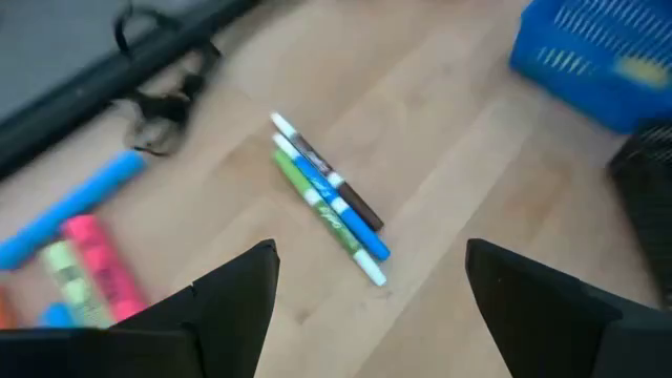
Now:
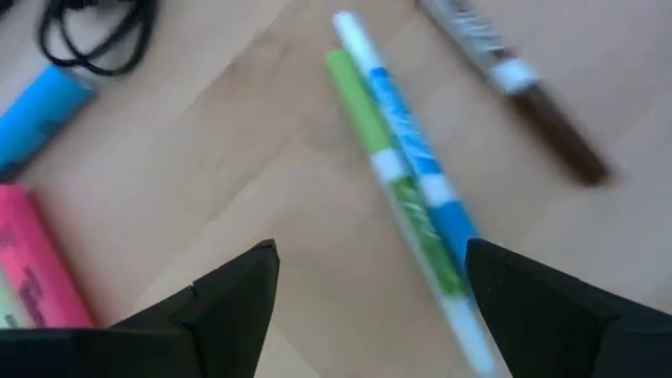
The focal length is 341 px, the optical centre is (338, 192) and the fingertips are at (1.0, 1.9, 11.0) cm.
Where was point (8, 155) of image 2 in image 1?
[95, 198]
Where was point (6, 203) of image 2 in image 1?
[89, 225]
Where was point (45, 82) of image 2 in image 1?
[124, 157]
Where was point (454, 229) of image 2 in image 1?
[350, 221]
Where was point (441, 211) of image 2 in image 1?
[342, 214]
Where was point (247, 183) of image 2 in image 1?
[239, 213]
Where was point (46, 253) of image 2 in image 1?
[111, 254]
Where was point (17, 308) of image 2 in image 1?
[94, 284]
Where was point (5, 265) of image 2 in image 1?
[89, 259]
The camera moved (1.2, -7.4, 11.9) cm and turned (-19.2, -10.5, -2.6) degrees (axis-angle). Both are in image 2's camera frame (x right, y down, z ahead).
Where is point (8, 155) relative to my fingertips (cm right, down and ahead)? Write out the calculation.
In image 1: (95, 198)
Lens distortion: small
Corrected for the turn = (95, 198) rotated by (19.2, 10.5, 2.6) degrees = (172, 76)
Parallax in x = 172 - 8 = 164 px
Pixels from centre = 172 - 338 = -166 px
Depth = (focal length * move right - pixels from centre * move ahead) / parallax = (341 * 1.2 - (-166) * 11.9) / 164 = (409.2 - (-1975.4)) / 164 = 2384.6 / 164 = 14.5 cm
Right of the camera ~ -14.2 cm
Down from the camera ~ -1.6 cm
From the fingertips = (right, down, depth) - fingertips = (-14.2, -1.6, 14.5) - (1.0, 1.9, 11.0) = (-15.2, -3.5, 3.5) cm
Between the fingers? no
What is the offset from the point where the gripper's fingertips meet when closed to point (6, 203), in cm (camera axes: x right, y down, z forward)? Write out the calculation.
In image 1: (89, 225)
Lens distortion: small
Corrected for the turn = (89, 225) rotated by (19.2, 10.5, 2.6) degrees = (171, 102)
Parallax in x = 171 - 6 = 165 px
Pixels from centre = 171 - 338 = -167 px
Depth = (focal length * move right - pixels from centre * move ahead) / parallax = (341 * 1.2 - (-167) * 11.9) / 165 = (409.2 - (-1987.3)) / 165 = 2396.5 / 165 = 14.5 cm
Right of the camera ~ -14.3 cm
Down from the camera ~ 0.5 cm
From the fingertips = (right, down, depth) - fingertips = (-14.3, 0.5, 14.5) - (1.0, 1.9, 11.0) = (-15.3, -1.4, 3.5) cm
Between the fingers? no
